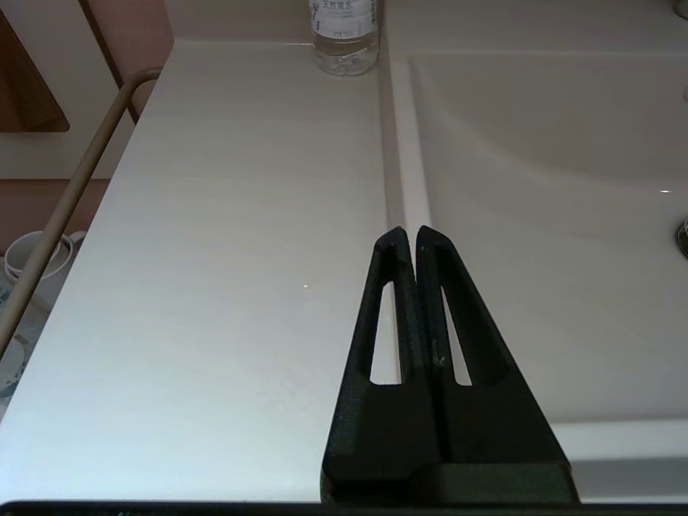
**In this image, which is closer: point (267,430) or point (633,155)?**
point (267,430)

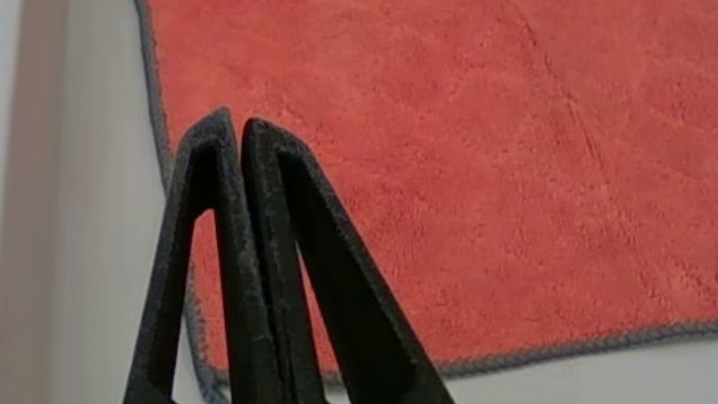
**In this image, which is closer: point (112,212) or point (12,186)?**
point (12,186)

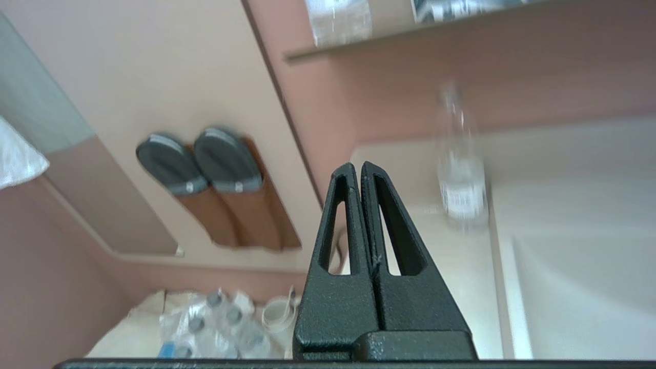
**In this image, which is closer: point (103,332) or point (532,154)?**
point (532,154)

